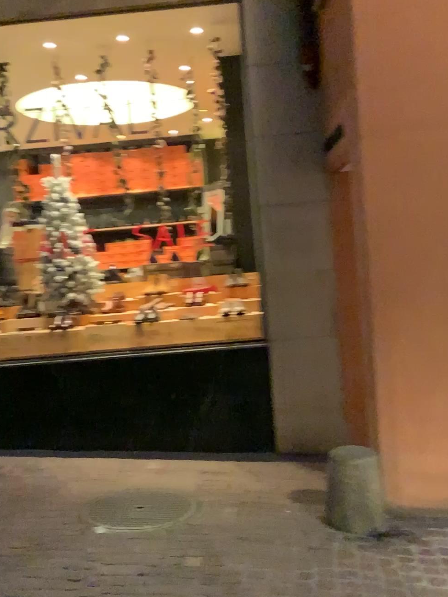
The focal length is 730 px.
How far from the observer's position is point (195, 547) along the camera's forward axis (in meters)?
3.70

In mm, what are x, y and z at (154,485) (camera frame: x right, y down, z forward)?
(-452, 1213, 4713)

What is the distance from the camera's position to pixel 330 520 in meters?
4.09

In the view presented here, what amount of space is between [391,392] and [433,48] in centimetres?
196

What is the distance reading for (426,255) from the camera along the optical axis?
13.6 feet

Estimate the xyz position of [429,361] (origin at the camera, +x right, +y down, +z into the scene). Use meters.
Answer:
(1.18, 0.36, 4.17)

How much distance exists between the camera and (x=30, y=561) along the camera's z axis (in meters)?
3.52

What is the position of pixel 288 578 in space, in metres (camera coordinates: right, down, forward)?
(0.30, 1.29, 3.34)

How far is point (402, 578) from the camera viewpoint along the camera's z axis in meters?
3.34

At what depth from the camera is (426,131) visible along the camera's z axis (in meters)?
4.13

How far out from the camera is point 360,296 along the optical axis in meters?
4.25

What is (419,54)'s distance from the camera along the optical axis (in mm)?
4119

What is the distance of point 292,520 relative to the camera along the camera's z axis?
4098 mm
